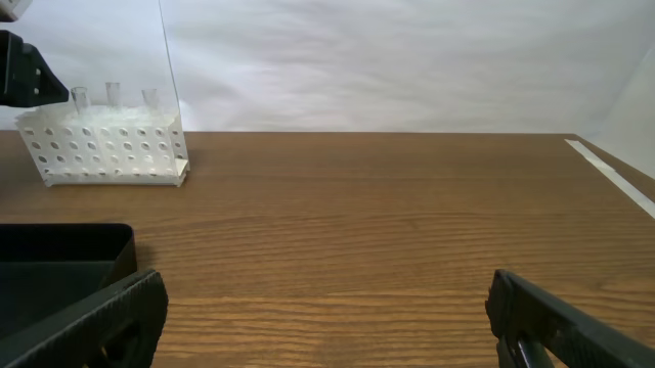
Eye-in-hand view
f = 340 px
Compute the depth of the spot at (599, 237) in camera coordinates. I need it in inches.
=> 15.6 in
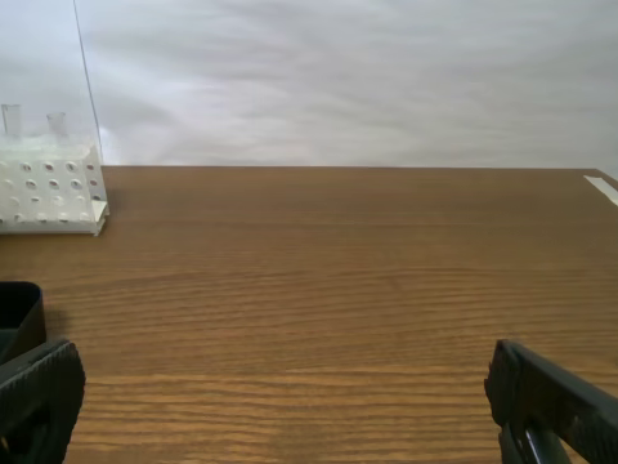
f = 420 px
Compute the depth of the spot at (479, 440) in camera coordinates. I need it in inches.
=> 10.7 in
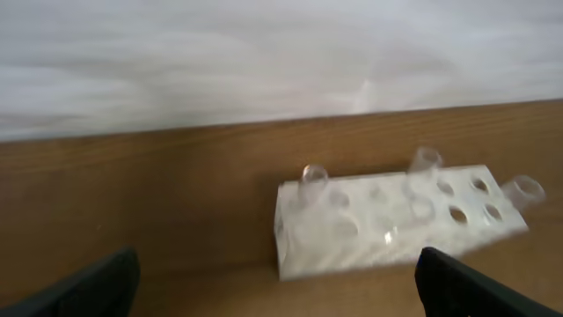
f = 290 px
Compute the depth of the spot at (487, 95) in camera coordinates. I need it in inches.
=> 15.6 in
